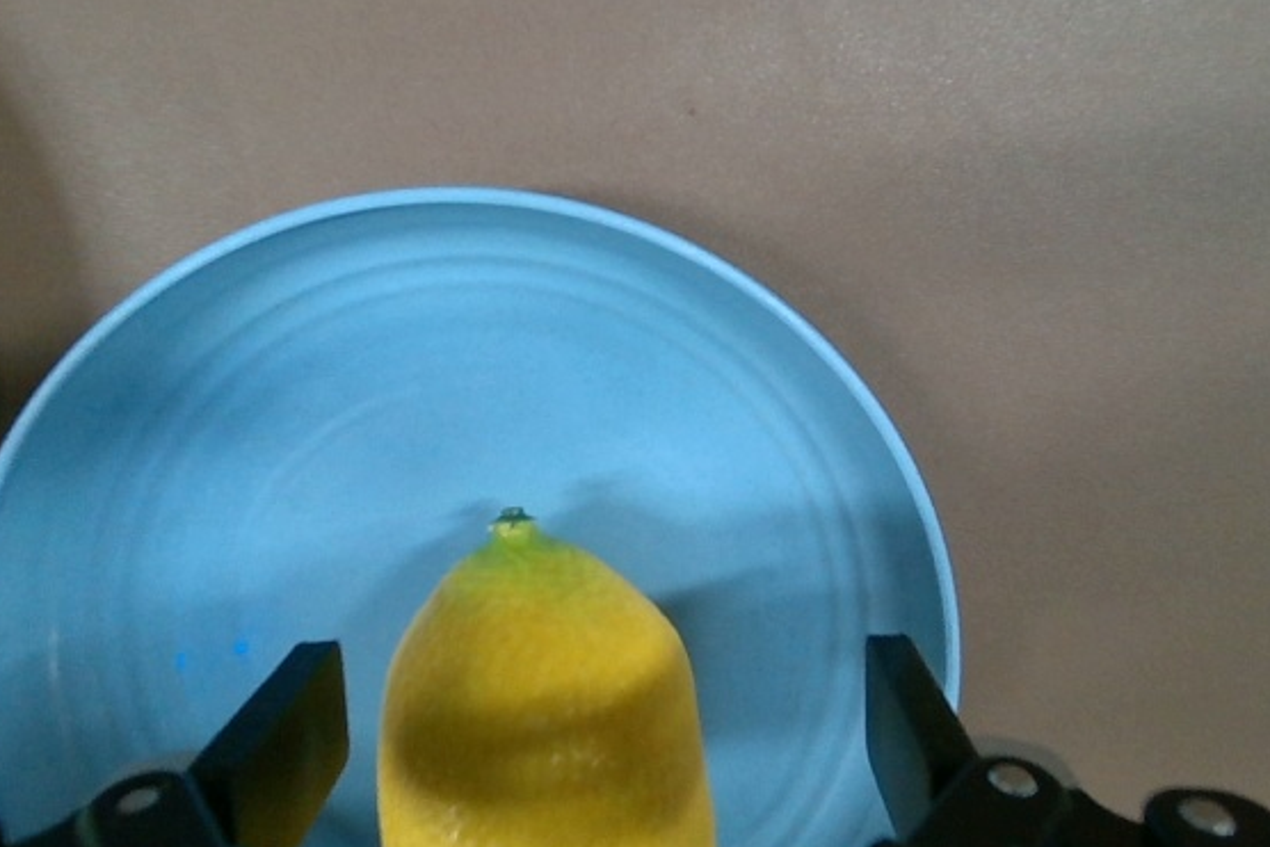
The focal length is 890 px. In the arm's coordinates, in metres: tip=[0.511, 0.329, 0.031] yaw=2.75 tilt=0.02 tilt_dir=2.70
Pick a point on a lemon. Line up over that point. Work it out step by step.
Lemon: at (542, 713)
Spot straight below the gripper: (607, 649)
Offset right in the picture ~ -0.009 m
Offset up in the picture ~ -0.001 m
Picture right, in the arm's axes = (cos(yaw), sin(yaw)) = (cos(2.75), sin(2.75)) = (-0.924, 0.382)
Picture up, in the arm's axes = (-sin(yaw), cos(yaw)) = (-0.382, -0.924)
Move = offset right * picture right + offset up * picture up = -0.009 * (-0.924, 0.382) + (-0.001) * (-0.382, -0.924) = (0.009, -0.003) m
New position = tip + move = (0.511, 0.329) + (0.009, -0.003) = (0.520, 0.326) m
Distance to move = sqrt(0.009**2 + (-0.003)**2) = 0.009 m
Lined up already (within 0.02 m)? 0.009 < 0.02, so yes
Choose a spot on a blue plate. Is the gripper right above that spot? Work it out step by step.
Blue plate: at (686, 391)
Spot straight below the gripper: (607, 649)
Offset right in the picture ~ 0.017 m
Offset up in the picture ~ 0.044 m
Picture right, in the arm's axes = (cos(yaw), sin(yaw)) = (cos(2.75), sin(2.75)) = (-0.924, 0.382)
Picture up, in the arm's axes = (-sin(yaw), cos(yaw)) = (-0.382, -0.924)
Move = offset right * picture right + offset up * picture up = 0.017 * (-0.924, 0.382) + 0.044 * (-0.382, -0.924) = (-0.033, -0.034) m
New position = tip + move = (0.511, 0.329) + (-0.033, -0.034) = (0.478, 0.295) m
Distance to move = sqrt((-0.033)**2 + (-0.034)**2) = 0.047 m
Lined up (within 0.02 m)? 0.047 >= 0.02, so no
